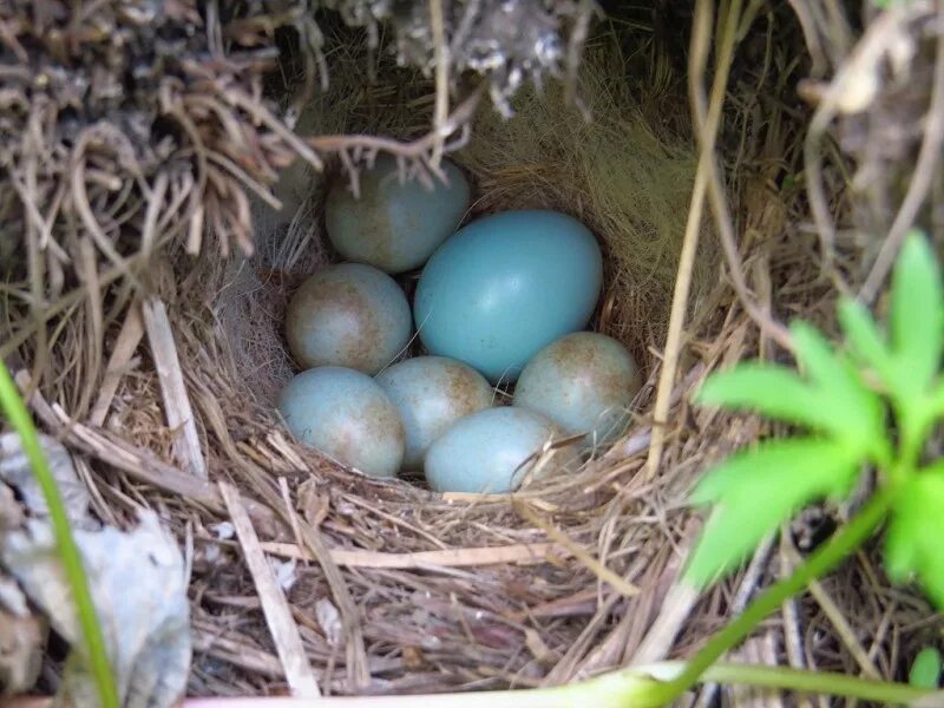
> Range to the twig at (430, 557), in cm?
15.7cm
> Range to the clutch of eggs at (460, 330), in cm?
19.8cm
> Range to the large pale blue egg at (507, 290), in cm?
19.5cm
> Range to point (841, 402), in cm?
10.7cm
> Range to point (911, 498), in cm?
10.8cm
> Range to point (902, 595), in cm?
13.9cm
